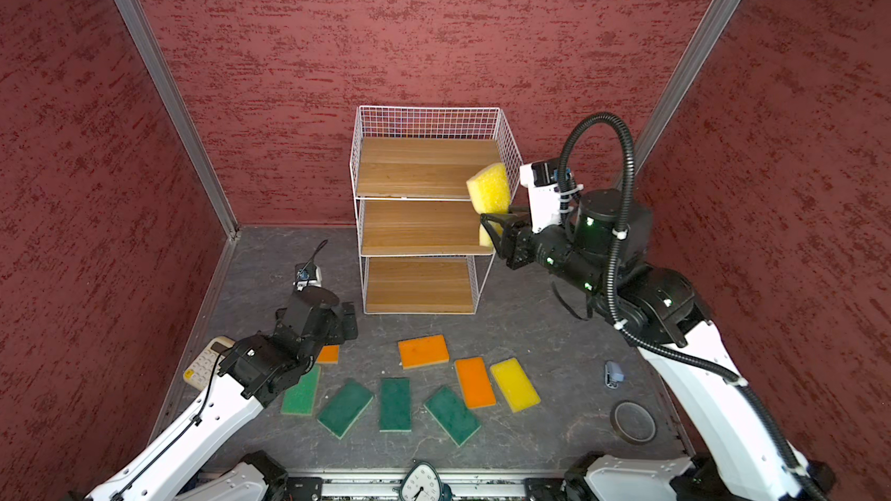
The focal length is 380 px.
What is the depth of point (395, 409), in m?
0.860
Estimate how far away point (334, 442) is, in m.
0.826
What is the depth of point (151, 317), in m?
0.873
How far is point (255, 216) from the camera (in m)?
1.256
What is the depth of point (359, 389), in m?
0.900
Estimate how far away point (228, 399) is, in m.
0.461
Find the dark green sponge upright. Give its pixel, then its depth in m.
(395, 392), 0.886 m
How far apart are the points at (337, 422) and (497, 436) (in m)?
0.354
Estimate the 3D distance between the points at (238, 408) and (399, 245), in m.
0.499
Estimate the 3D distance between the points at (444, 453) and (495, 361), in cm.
25.3
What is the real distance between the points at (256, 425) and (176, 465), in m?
0.470
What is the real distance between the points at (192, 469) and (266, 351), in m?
0.152
